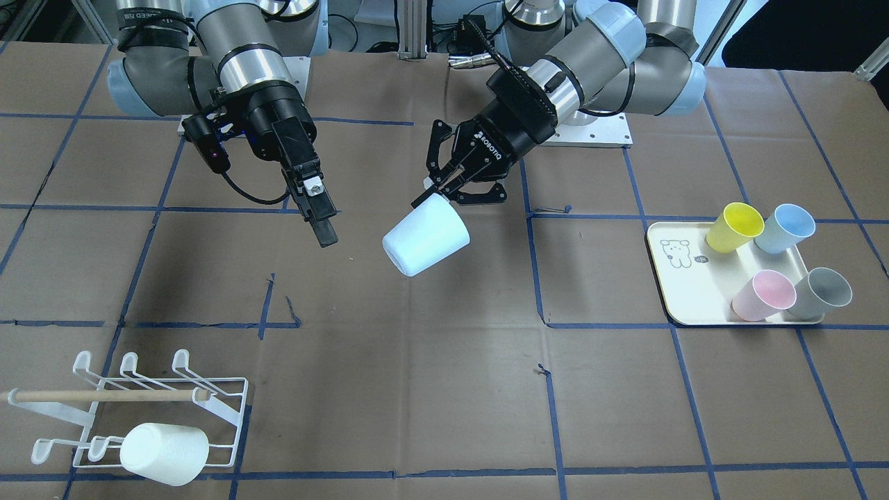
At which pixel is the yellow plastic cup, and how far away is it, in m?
(740, 223), 0.938 m
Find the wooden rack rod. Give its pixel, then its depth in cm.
(194, 394), 60.7 cm
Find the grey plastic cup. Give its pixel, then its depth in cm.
(824, 288), 87.6 cm
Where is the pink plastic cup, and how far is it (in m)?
(769, 294), 0.876 m
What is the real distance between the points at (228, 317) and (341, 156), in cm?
40.2
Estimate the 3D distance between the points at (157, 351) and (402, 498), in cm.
47.3
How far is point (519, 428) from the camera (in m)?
0.776
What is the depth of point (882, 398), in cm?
83.2
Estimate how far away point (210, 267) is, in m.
0.897
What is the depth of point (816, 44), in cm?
200.5
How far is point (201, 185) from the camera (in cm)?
98.5
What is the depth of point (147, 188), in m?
0.980
